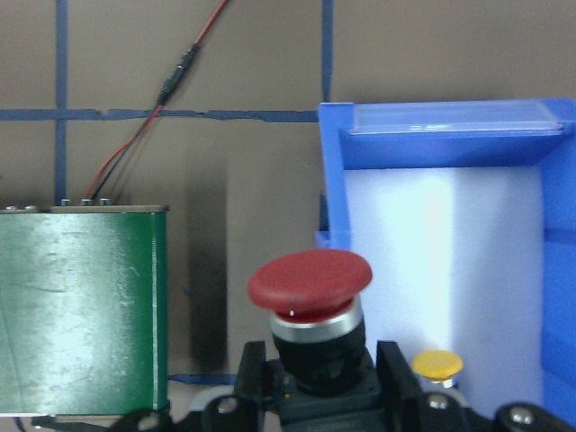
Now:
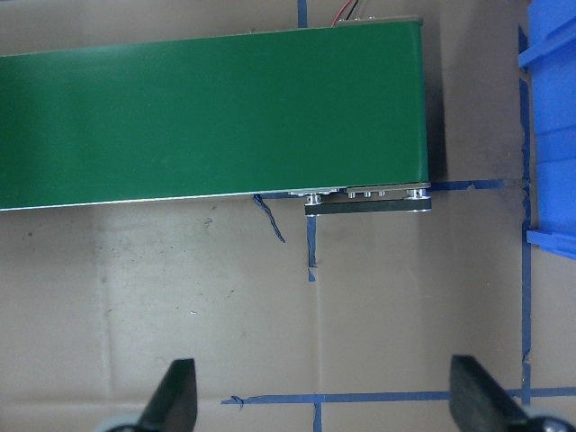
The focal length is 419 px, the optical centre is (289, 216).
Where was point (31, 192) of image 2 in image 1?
out of view
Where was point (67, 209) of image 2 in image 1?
out of view
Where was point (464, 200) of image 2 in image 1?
hidden
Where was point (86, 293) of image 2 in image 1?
out of view
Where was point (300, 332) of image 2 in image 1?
out of view
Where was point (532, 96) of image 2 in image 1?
hidden
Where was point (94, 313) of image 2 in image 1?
out of view
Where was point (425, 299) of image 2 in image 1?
out of view
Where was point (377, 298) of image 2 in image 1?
out of view
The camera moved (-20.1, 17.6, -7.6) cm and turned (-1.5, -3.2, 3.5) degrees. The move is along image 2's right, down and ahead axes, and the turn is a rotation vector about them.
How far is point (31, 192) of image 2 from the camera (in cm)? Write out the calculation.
Match in image 1: out of view, so can't triangulate
Depth by eye ≈ 41.7 cm
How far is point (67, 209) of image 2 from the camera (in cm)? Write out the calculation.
Match in image 1: out of view, so can't triangulate
Depth by eye ≈ 48.9 cm
